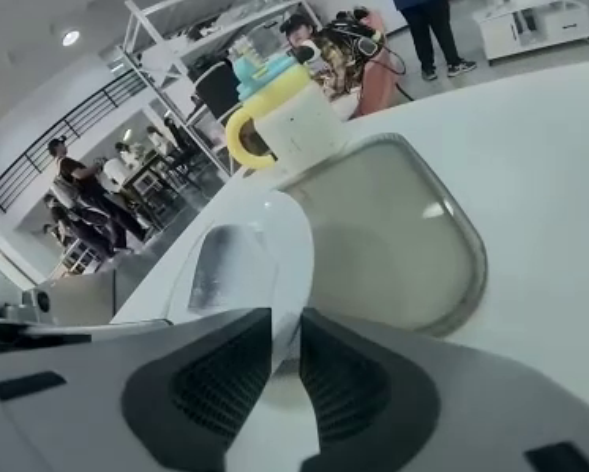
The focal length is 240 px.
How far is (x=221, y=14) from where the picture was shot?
184.1 centimetres

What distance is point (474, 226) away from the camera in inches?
5.87

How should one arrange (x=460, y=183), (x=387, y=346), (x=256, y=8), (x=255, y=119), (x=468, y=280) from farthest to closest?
(x=256, y=8)
(x=255, y=119)
(x=460, y=183)
(x=468, y=280)
(x=387, y=346)

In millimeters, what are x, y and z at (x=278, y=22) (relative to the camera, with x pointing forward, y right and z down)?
(1712, -147, -2013)

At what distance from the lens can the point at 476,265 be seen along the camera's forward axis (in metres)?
0.129

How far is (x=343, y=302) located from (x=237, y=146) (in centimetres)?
29.6

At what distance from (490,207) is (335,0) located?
5.891m

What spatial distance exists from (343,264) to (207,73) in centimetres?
40.7

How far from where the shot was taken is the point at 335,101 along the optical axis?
4.591 ft

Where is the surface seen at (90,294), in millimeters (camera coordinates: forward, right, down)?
(2127, -2173, 720)

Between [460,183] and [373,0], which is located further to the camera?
[373,0]

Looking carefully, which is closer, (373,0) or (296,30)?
(296,30)

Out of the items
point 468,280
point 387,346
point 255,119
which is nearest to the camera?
point 387,346

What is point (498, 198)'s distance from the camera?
146mm

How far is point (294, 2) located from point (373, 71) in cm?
177.2

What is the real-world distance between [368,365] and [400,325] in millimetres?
80

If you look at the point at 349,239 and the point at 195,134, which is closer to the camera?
the point at 349,239

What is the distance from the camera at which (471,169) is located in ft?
0.573

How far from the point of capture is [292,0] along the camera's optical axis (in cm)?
191.4

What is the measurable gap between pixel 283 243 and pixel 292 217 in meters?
0.017

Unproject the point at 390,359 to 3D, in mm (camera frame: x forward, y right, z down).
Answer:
(71, 30, 40)

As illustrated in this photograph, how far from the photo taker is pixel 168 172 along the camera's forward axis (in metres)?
3.497

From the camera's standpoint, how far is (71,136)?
373.8cm
